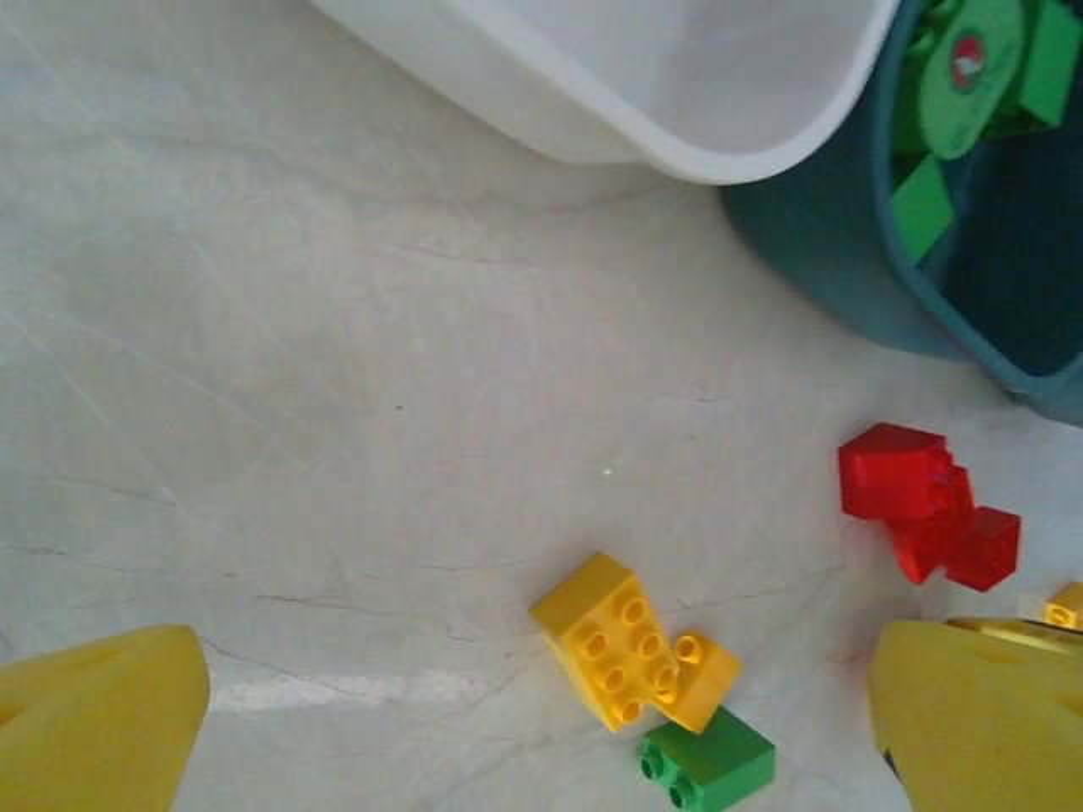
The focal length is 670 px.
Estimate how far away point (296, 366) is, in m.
0.16
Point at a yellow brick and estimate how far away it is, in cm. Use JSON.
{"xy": [599, 621], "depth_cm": 20.5}
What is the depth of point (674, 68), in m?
0.20
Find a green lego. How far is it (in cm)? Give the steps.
Pixel: (716, 768)
Endpoints: (650, 779), (770, 744)
Apparent size = sqrt((770 - 650)**2 + (779 - 744)**2) = 125 px
Actual size ~ 4.7 cm
Distance from the camera = focal length * actual size / apparent size = 670 * 4.7 / 125 = 25.2 cm
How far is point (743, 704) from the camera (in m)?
0.28
